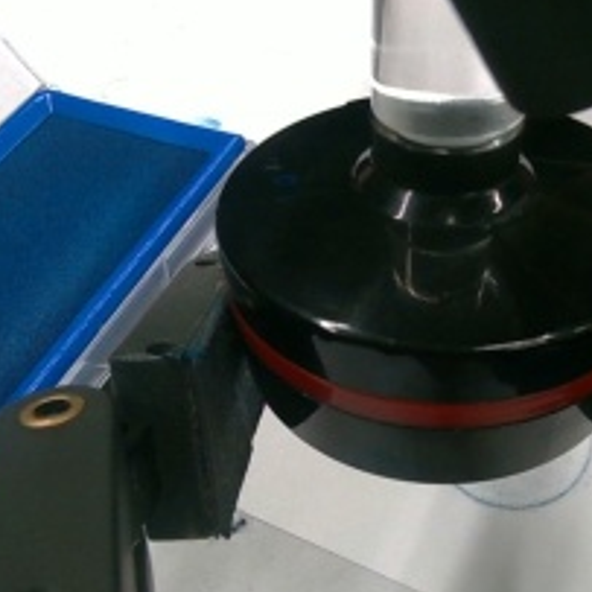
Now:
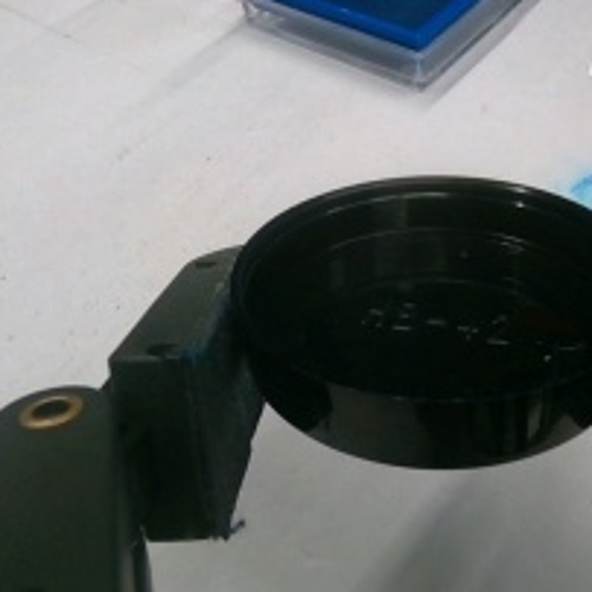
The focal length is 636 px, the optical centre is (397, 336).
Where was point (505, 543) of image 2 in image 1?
out of view
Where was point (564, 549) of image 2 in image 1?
out of view
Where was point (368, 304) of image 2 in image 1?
moved
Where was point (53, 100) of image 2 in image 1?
out of view
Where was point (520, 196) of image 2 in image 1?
moved
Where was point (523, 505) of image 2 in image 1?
out of view
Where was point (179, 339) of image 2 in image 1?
on the gripper
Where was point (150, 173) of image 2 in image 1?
out of view
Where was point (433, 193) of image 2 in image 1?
moved
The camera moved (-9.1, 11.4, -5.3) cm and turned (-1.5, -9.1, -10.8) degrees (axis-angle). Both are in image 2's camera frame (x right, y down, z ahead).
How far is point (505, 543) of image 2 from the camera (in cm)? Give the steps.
In image 1: out of view, so can't triangulate
Depth ≈ 13.1 cm
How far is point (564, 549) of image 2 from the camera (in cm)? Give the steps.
In image 1: out of view, so can't triangulate
Depth ≈ 12.9 cm
